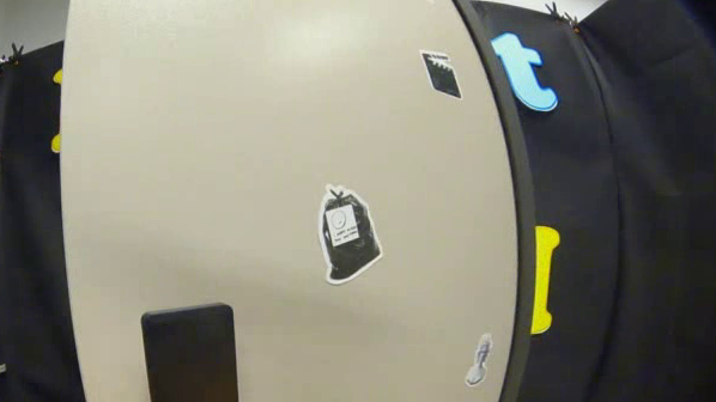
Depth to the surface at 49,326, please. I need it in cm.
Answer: Approximately 62.2 cm.
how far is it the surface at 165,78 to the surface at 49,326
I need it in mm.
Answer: It comes to 884 mm.
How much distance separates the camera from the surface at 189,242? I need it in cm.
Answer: 11.5 cm.
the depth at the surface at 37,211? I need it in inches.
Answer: Around 25.7 in.
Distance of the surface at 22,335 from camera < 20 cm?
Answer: No
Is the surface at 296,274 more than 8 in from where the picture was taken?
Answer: No
